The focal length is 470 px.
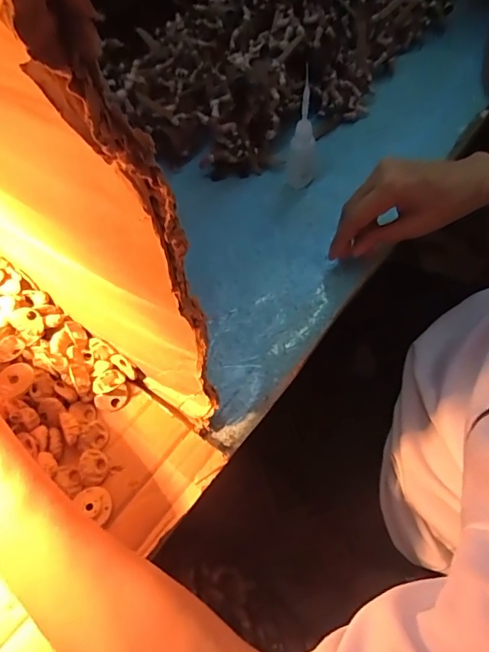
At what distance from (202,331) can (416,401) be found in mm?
297

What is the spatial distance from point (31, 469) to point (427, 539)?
352 millimetres

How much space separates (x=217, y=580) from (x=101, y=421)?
0.874ft

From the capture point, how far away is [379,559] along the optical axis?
52.2 cm

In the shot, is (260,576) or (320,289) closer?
(320,289)

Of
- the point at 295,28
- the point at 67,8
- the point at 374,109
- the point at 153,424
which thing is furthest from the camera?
the point at 374,109

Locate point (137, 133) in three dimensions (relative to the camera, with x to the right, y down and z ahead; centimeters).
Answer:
(-3.5, -6.4, 15.2)

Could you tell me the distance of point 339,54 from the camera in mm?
533

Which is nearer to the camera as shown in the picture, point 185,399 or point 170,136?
point 185,399

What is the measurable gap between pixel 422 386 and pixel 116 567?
0.335m

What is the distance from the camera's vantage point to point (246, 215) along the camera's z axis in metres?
0.463

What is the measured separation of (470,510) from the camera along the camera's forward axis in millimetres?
235

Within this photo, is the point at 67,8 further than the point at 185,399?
No

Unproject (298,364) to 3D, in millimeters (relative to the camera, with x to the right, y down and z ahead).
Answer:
(43, 31, 374)

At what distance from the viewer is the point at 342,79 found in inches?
20.52

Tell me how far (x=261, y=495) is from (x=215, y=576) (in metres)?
0.098

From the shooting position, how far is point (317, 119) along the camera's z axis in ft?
1.702

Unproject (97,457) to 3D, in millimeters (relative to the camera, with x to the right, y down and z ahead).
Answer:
(-102, 90, 321)

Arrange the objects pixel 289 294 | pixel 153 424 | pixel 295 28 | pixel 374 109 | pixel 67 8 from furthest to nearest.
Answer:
pixel 374 109 → pixel 295 28 → pixel 289 294 → pixel 153 424 → pixel 67 8

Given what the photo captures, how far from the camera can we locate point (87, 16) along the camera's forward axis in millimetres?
121

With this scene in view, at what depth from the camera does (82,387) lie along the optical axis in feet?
1.108

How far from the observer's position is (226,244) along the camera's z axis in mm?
438

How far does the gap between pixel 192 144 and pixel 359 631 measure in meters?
0.462
